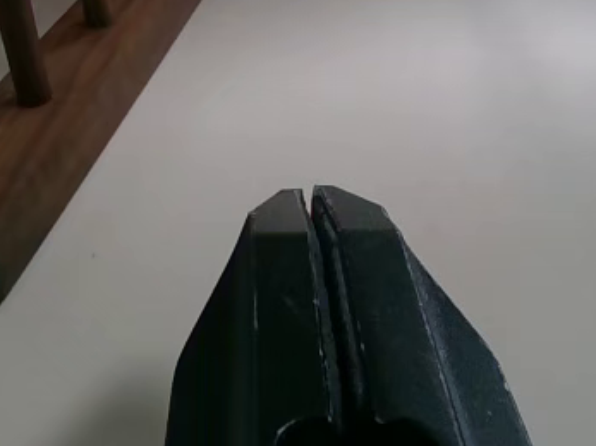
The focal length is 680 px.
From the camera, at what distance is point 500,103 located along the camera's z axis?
0.189m

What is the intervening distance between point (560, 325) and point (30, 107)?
122 mm

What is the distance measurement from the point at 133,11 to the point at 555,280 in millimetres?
127

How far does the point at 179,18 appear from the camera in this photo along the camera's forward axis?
0.676ft

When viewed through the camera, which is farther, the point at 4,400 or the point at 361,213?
the point at 4,400

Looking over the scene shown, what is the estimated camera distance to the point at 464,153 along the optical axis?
0.569ft

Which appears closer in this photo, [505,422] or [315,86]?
[505,422]

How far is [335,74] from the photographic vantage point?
19.6cm

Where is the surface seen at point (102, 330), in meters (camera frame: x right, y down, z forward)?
(-0.038, 0.021, 0.130)

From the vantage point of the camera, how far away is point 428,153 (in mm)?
173

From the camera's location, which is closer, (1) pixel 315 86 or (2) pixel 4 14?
(2) pixel 4 14

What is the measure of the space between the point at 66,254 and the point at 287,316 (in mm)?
89

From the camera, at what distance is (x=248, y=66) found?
0.647ft

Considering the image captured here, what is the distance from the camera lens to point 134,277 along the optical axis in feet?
0.459

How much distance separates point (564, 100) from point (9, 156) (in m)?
0.148

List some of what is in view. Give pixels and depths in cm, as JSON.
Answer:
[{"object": "rack", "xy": [40, 165], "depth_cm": 13.7}]

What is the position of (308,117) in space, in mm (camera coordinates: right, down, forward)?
(3, -29, 181)

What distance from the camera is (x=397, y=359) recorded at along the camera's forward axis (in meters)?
0.066
